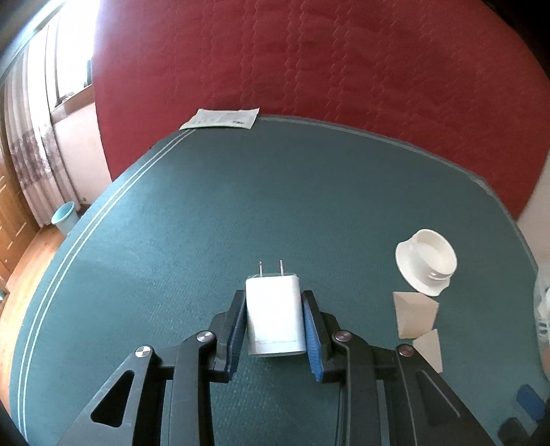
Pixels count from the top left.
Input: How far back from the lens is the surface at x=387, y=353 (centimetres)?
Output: 7.0 cm or so.
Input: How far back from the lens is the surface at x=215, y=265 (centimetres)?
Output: 15.4 cm or so.
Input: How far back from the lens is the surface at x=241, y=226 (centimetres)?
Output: 18.2 cm or so.
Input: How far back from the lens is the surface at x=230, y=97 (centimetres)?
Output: 41.0 cm or so.
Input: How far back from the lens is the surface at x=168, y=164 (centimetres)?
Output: 25.6 cm or so.
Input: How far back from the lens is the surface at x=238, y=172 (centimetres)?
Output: 24.2 cm or so.
